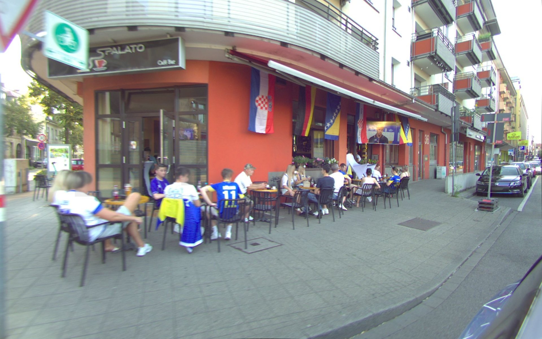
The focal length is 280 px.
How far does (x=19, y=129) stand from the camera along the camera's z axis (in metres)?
39.7

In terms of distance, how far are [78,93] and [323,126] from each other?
26.6 feet

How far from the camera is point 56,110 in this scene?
21201mm

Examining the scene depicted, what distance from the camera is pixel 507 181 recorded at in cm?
1276

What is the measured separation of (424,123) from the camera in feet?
56.1

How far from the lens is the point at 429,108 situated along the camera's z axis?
14.4 metres

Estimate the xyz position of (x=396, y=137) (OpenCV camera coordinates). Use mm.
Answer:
(5608, -1217, 12201)

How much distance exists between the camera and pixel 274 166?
796 centimetres

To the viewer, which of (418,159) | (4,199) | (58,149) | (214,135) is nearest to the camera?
(4,199)

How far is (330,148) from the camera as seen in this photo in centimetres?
1054

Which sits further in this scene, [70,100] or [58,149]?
[58,149]

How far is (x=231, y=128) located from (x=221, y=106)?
0.58 meters

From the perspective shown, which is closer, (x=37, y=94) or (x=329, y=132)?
(x=329, y=132)

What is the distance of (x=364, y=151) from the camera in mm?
16786

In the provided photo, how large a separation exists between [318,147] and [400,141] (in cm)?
509

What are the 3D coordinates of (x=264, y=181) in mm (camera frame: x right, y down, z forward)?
(-68, 341, 6513)

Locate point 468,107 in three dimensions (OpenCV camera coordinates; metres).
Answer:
(19.29, -5.43, 26.84)

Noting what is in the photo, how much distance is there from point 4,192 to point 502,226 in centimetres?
915

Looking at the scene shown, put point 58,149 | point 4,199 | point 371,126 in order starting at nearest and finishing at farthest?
point 4,199 < point 371,126 < point 58,149

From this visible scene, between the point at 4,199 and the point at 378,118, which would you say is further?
the point at 378,118

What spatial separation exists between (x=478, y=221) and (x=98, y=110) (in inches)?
421

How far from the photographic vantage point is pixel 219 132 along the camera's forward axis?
23.5 feet

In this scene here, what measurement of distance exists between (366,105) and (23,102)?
48.3 meters
